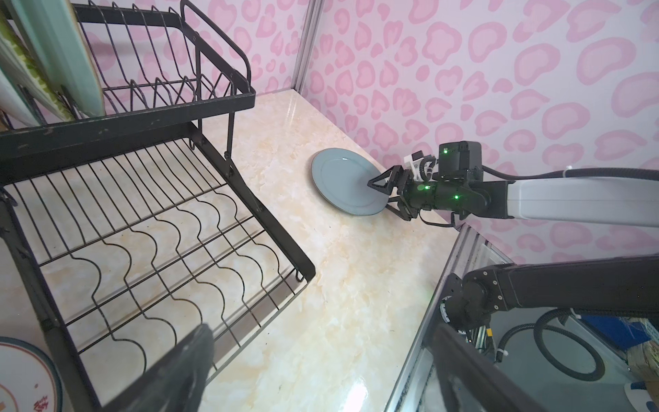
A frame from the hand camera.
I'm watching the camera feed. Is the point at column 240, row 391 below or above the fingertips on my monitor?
below
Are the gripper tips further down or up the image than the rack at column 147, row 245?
down
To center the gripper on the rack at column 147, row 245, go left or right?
left
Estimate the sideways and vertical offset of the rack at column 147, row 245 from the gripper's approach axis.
277 millimeters to the left and 134 millimeters down
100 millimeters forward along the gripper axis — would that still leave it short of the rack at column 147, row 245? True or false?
true
